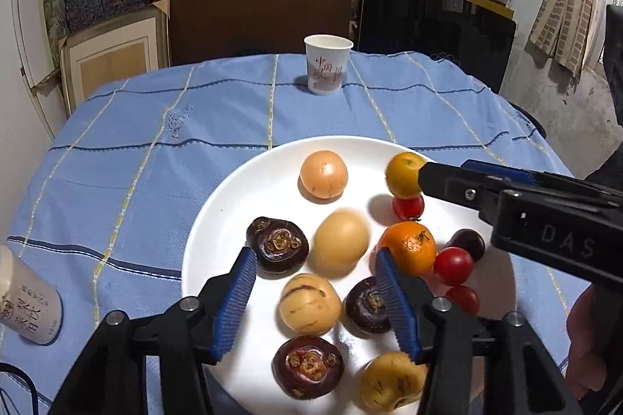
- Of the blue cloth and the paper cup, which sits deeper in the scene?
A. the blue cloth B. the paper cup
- B
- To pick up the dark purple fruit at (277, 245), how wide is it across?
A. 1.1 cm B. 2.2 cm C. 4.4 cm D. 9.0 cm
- C
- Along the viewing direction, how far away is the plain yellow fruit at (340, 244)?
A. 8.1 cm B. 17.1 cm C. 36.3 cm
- B
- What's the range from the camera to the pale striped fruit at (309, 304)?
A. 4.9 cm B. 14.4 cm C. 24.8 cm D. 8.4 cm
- B
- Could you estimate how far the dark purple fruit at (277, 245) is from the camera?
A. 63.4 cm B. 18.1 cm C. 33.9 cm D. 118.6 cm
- B
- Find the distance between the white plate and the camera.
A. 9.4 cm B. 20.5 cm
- B
